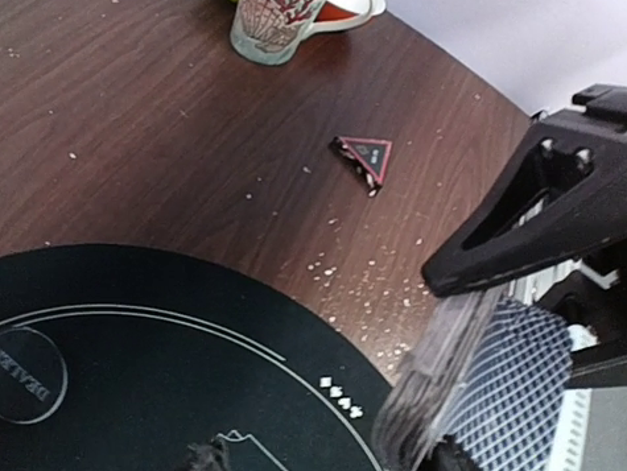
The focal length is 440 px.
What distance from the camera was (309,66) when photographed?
483mm

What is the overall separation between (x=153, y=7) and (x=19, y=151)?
0.24m

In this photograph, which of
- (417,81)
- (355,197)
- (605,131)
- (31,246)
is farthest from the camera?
(417,81)

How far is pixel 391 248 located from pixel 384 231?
1.8 centimetres

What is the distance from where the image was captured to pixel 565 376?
5.00 inches

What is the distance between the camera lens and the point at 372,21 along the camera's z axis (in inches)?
23.40

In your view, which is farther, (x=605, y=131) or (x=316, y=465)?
(x=316, y=465)

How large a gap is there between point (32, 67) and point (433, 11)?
59.3 cm

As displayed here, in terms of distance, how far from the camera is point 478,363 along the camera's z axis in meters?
0.11

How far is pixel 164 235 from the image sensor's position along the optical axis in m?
0.32

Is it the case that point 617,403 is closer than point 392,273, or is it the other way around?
point 392,273

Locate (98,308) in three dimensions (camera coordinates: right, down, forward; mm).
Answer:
(-145, 49, 272)

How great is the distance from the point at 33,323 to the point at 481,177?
48.4 centimetres

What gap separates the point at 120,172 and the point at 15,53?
18.4cm

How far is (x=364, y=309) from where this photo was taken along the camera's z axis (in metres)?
0.36

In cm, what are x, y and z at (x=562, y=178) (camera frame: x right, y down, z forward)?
(8.4, -1.9, 13.2)

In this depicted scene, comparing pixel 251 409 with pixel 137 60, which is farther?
pixel 137 60

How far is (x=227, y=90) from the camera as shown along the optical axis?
1.366 feet

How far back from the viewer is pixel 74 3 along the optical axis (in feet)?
1.30

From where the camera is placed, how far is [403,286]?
1.259 ft

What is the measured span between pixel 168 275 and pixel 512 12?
630mm

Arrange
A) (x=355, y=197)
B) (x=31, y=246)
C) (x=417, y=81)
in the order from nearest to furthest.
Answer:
(x=31, y=246), (x=355, y=197), (x=417, y=81)

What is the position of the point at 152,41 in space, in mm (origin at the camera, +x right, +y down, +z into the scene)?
(-168, -200, 410)
